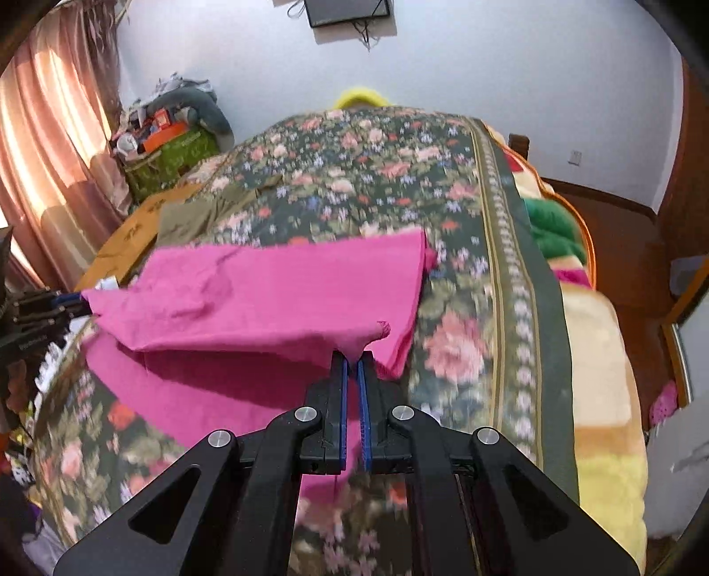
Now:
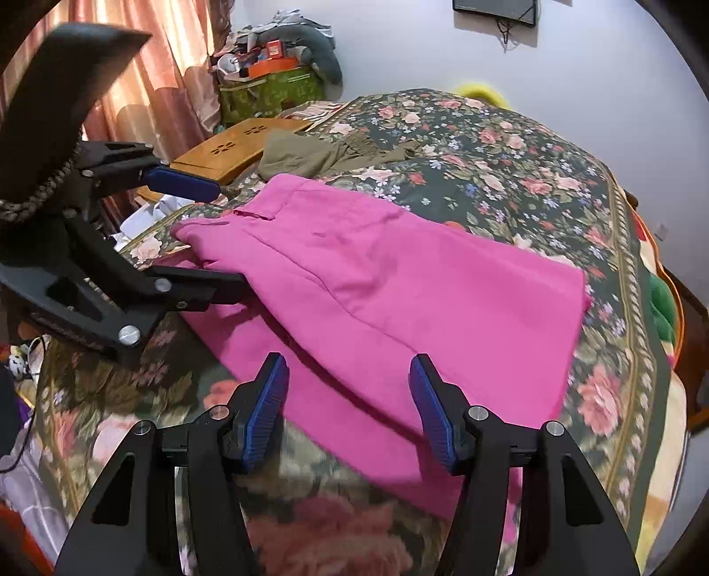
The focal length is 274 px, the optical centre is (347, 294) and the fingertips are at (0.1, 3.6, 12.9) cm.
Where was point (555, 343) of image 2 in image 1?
[387, 312]
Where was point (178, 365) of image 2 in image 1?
[96, 403]
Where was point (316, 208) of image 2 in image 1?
[176, 271]
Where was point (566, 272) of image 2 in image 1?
[403, 240]
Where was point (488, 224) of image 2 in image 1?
[330, 227]
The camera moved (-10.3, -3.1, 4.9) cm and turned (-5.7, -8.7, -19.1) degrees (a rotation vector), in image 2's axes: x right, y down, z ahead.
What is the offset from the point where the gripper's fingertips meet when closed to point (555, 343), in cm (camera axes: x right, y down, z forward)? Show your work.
Match in image 1: (387, 312)
Lens distortion: too large to triangulate
Estimated depth: about 16.0 cm
Right of the camera: about 15.8 cm
Down from the camera: about 3.7 cm
Offset = (right, down, depth) - fingertips = (15.8, 3.7, 16.0) - (0.1, 3.6, 12.9) = (15.7, 0.1, 3.1) cm
Between the fingers? no
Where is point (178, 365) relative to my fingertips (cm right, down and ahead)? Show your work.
Match in image 1: (96, 403)
Lens distortion: large, but it has little effect on this depth
Corrected for the turn = (96, 403) rotated by (5.7, 8.7, 19.1) degrees = (153, 293)
Parallax in y = 293 - 365 = -72 px
Pixels from centre = 293 - 294 = -1 px
Depth = (focal length * move down - pixels from centre * move ahead) / parallax = (274 * (-3.1) - (-1) * 4.9) / (-72) = (-849.4 - (-4.9)) / (-72) = -844.5 / (-72) = 11.7 cm
Right of the camera: about -8.6 cm
Down from the camera: about 3.7 cm
Offset = (right, down, depth) - fingertips = (-8.6, 3.7, 11.7) - (0.1, 3.6, 12.9) = (-8.7, 0.1, -1.2) cm
Between the fingers? no
